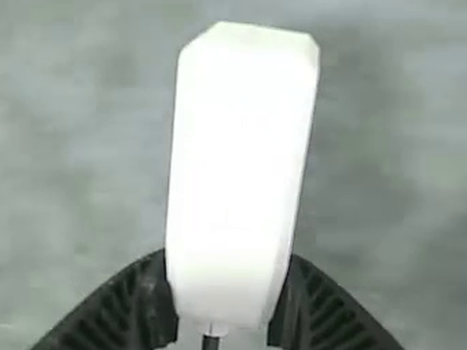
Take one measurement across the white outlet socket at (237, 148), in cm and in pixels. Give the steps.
Actual size: about 6.1 cm
Edges: (212, 336), (254, 26)
Size in pixels = sqrt((254 - 212)^2 + (336 - 26)^2) = 313 px
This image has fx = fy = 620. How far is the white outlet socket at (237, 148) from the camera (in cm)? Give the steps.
Distance from the camera = focal length * actual size / size in pixels = 620 * 6.1 / 313 = 12.1 cm
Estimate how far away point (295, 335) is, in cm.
11.2
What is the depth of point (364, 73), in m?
0.15
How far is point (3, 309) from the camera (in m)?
0.15
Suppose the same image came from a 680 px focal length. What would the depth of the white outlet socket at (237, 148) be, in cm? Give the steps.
Distance from the camera = focal length * actual size / size in pixels = 680 * 6.1 / 313 = 13.3 cm
